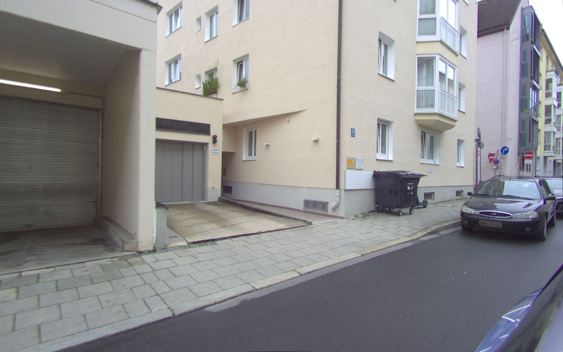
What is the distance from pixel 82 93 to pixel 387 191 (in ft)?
30.6

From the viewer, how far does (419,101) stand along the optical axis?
11.9 m

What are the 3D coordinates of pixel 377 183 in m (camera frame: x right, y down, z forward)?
(3.27, 0.33, 9.49)

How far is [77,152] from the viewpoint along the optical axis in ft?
26.9

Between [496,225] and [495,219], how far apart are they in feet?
0.51

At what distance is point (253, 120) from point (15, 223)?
811cm

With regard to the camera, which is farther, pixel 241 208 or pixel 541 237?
pixel 241 208

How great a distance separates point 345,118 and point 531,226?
5005 millimetres

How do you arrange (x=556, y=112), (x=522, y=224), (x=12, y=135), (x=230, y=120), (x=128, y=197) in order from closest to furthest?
(x=522, y=224) < (x=12, y=135) < (x=128, y=197) < (x=230, y=120) < (x=556, y=112)

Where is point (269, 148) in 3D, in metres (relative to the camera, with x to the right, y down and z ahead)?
(-0.34, -0.92, 11.42)

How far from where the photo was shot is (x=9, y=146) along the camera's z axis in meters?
7.28

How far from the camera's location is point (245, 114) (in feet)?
38.9

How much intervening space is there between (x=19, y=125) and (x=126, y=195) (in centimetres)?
319

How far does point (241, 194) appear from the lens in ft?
43.0

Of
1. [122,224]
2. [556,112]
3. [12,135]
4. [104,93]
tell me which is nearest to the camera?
[122,224]

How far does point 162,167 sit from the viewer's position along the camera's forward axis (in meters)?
10.5

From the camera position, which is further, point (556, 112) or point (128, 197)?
point (556, 112)

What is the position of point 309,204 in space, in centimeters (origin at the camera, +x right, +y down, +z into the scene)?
(105, 100, 952)

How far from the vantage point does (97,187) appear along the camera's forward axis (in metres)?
8.52

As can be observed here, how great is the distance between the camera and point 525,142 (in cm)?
2403

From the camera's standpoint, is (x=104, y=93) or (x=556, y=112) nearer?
(x=104, y=93)

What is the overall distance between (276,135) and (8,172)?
7.77m

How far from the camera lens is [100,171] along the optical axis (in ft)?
28.0
